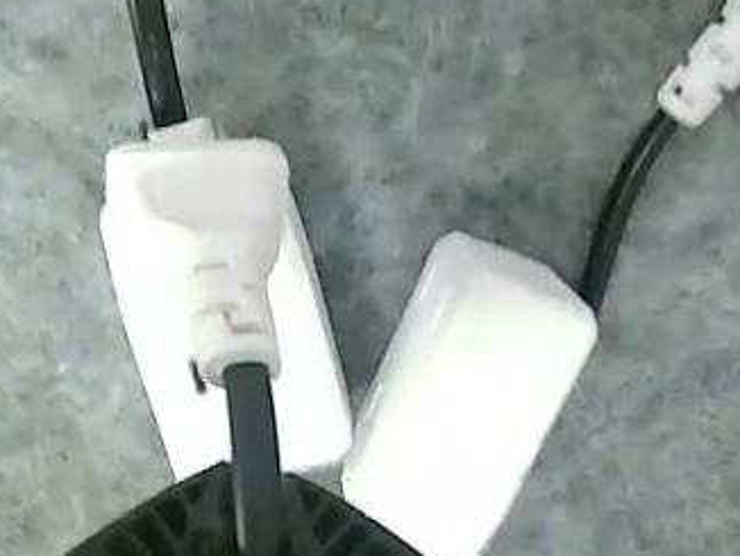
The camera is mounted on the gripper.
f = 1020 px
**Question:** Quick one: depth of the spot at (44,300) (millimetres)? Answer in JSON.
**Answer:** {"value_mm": 183}

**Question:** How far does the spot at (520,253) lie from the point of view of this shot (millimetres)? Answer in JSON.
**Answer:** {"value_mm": 178}

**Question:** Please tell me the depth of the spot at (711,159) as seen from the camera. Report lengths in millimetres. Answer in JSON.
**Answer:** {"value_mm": 174}

